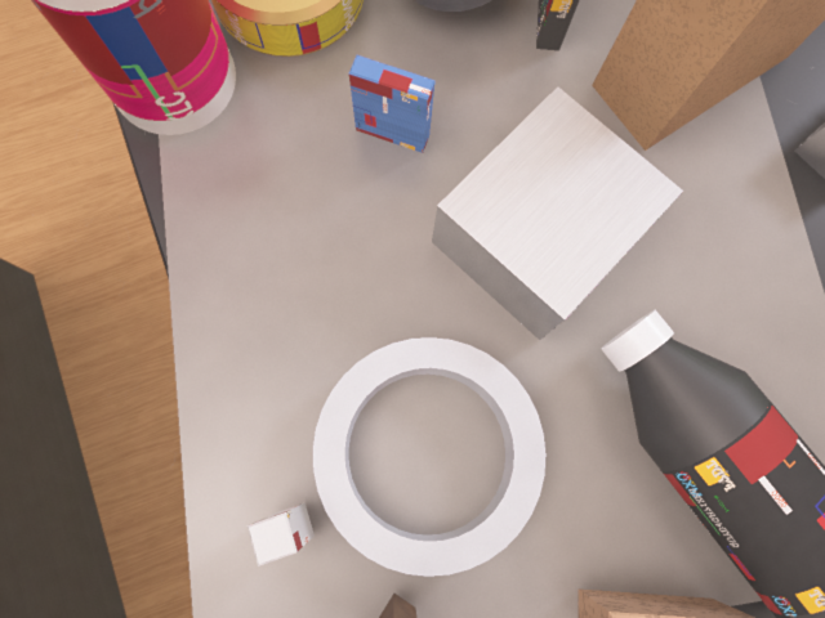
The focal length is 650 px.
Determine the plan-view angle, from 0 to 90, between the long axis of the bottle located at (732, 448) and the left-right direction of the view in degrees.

54

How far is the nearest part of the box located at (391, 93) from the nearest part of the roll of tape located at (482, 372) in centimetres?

10

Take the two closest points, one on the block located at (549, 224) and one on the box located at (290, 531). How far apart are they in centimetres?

14

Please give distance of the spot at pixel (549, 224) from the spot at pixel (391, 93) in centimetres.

10

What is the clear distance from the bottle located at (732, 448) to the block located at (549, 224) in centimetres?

2

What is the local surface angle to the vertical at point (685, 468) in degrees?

28

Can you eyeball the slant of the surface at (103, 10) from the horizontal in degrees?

89

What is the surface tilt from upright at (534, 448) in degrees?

90

